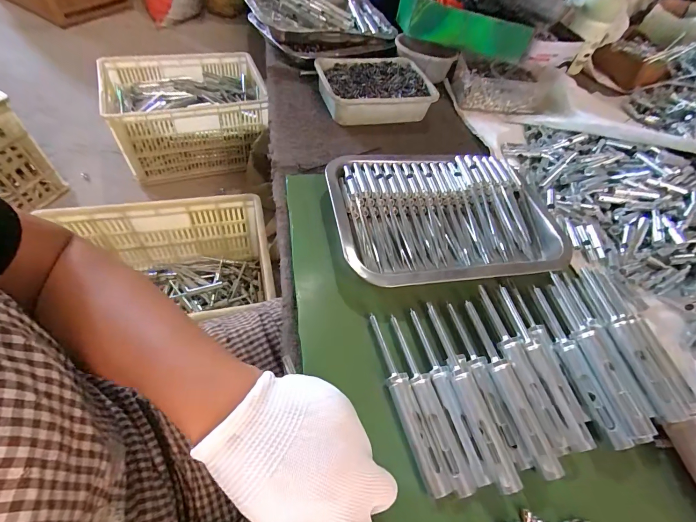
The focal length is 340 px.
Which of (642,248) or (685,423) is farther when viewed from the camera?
(642,248)

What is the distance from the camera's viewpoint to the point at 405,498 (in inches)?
9.71

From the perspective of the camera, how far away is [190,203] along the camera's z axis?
0.777 m

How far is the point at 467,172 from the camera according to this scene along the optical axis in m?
0.418

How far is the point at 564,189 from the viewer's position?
0.461 meters

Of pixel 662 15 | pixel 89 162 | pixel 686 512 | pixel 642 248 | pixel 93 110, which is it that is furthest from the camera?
pixel 93 110

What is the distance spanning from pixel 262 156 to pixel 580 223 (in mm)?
992

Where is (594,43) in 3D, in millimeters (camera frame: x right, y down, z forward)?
(477, -422, 653)

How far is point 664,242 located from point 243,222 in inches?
31.40

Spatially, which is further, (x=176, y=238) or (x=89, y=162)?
(x=89, y=162)

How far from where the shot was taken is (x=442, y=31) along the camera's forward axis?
605mm

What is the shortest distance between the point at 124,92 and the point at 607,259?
50.23 inches

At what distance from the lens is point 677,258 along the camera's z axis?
0.406 metres

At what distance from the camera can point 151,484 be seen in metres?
0.315

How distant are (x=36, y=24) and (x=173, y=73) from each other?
1.076 m

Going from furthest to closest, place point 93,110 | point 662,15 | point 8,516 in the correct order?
point 93,110
point 662,15
point 8,516

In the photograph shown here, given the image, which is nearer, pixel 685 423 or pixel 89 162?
pixel 685 423

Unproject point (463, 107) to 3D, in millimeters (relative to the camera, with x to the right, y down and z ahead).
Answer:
(196, -261, 573)

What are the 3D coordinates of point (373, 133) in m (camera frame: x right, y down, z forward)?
(0.039, -0.196, 0.518)

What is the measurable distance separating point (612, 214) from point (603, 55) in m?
0.492

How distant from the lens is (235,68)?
113.6 centimetres

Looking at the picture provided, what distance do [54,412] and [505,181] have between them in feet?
1.524

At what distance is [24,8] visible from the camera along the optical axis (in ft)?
5.051
